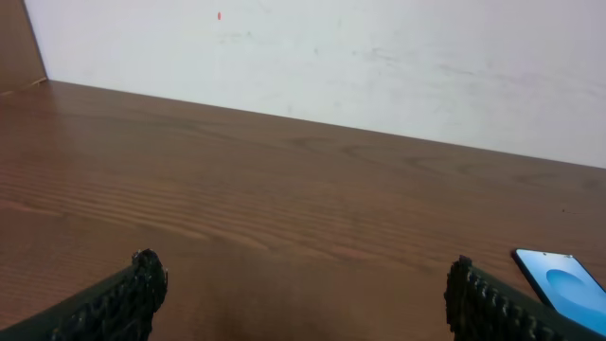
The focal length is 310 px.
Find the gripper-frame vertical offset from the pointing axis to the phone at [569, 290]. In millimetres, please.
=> Go 181 millimetres down.
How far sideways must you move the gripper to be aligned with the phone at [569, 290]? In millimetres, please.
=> About 278 millimetres to the right.
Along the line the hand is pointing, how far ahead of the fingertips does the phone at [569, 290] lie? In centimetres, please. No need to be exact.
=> 16 centimetres along the approach axis.
